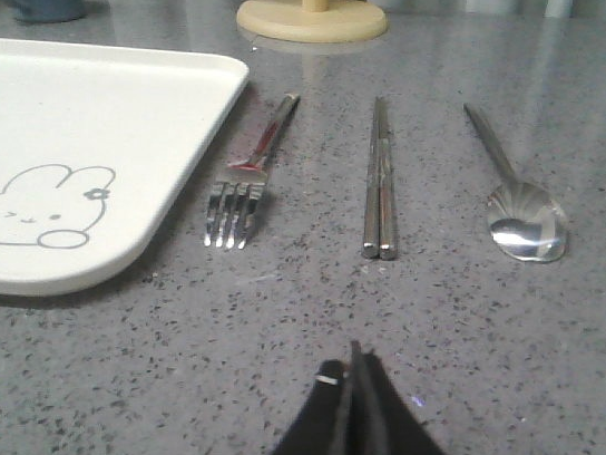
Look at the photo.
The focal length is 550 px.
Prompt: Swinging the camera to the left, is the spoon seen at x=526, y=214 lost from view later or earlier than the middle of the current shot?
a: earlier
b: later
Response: a

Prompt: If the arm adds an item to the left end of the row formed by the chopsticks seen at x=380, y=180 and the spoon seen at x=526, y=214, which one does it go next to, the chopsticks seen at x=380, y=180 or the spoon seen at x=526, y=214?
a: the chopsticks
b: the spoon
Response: a

